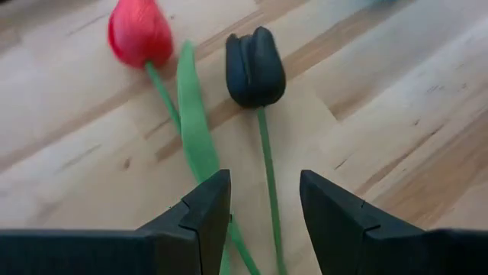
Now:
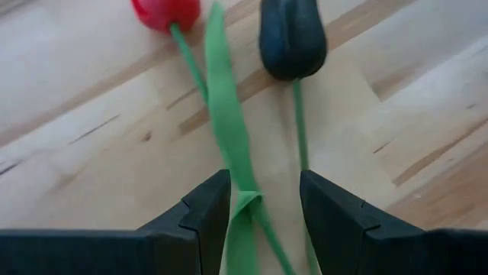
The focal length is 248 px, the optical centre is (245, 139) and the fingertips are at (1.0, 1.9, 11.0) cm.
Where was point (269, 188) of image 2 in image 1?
[239, 207]
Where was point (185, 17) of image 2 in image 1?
[159, 54]
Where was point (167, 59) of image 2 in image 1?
[143, 93]
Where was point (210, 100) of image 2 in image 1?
[182, 128]
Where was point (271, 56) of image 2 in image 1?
[237, 87]
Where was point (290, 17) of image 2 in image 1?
[251, 54]
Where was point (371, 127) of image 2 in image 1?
[331, 145]
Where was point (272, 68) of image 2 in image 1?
[238, 97]
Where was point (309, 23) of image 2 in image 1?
[264, 61]
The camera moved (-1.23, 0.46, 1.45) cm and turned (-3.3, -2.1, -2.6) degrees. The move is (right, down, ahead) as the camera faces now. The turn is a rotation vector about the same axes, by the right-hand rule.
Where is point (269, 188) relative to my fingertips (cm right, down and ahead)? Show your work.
Same point in image 1: (239, 207)
Lens distortion: small
Without the rotation = (239, 207) rotated by (3.3, 2.1, 2.6) degrees = (245, 192)
Disparity in x = 245 - 269 = -24 px
Pixels from centre = 245 - 245 = 0 px
Depth = (focal length * move right - pixels from centre * move ahead) / disparity = (248 * (-1.23) - 0 * 1.45) / (-24) = (-305.04 - 0) / (-24) = -305.04 / (-24) = 12.7 cm
Right of the camera = (x - centre x) * depth / focal length = (269 - 245) * 12.7 / 248 = 1.2 cm
Down from the camera = (y - centre y) * depth / focal length = (188 - 139) * 12.7 / 248 = 2.5 cm
From the fingertips = (right, down, depth) - fingertips = (1.2, 2.5, 12.7) - (1.0, 1.9, 11.0) = (0.2, 0.6, 1.7) cm
Between the fingers? maybe
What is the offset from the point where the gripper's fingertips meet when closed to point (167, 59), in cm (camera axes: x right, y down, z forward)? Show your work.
Same point in image 1: (143, 93)
Lens distortion: small
Without the rotation = (143, 93) rotated by (3.3, 2.1, 2.6) degrees = (155, 74)
Disparity in y = 74 - 59 = 15 px
Pixels from centre = 74 - 139 = -65 px
Depth = (focal length * move down - pixels from centre * move ahead) / disparity = (248 * 0.46 - (-65) * 1.45) / 15 = (114.08 - (-94.25)) / 15 = 208.33 / 15 = 13.9 cm
Right of the camera = (x - centre x) * depth / focal length = (167 - 245) * 13.9 / 248 = -4.4 cm
Down from the camera = (y - centre y) * depth / focal length = (59 - 139) * 13.9 / 248 = -4.5 cm
From the fingertips = (right, down, depth) - fingertips = (-4.4, -4.5, 13.9) - (1.0, 1.9, 11.0) = (-5.4, -6.4, 2.9) cm
Between the fingers? no
